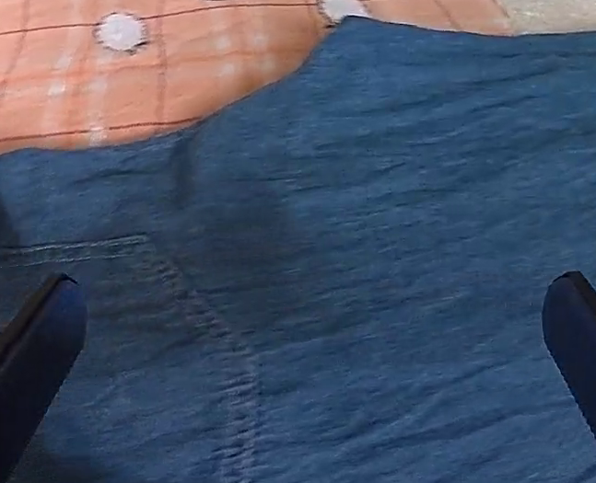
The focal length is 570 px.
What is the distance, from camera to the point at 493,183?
0.203 metres

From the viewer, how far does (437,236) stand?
0.191m

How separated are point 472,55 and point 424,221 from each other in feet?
0.307

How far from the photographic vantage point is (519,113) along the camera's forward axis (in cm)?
22.2

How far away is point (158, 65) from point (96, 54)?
3.4 centimetres

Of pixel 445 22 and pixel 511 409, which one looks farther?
pixel 445 22

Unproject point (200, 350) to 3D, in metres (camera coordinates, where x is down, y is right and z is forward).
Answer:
(0.033, -0.028, 0.164)

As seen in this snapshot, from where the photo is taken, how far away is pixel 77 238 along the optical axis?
0.174m

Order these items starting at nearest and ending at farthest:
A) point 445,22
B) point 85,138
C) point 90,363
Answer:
point 90,363 < point 85,138 < point 445,22

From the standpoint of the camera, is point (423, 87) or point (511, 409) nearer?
point (511, 409)

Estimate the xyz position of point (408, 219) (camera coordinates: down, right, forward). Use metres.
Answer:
(-0.007, 0.038, 0.193)

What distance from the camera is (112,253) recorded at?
0.570 ft

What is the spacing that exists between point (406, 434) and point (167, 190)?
0.109 metres

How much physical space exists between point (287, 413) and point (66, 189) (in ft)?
0.339

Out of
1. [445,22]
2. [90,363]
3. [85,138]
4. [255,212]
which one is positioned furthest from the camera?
[445,22]

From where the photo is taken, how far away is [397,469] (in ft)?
0.514

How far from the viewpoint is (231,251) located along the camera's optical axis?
0.179m

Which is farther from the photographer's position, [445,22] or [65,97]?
[445,22]

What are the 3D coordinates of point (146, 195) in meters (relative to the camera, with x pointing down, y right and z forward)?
(-0.014, -0.050, 0.185)

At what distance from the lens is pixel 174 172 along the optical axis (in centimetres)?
19.0

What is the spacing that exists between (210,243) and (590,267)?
0.440 feet

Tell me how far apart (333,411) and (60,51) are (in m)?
0.206

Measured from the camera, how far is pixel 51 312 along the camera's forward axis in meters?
0.096
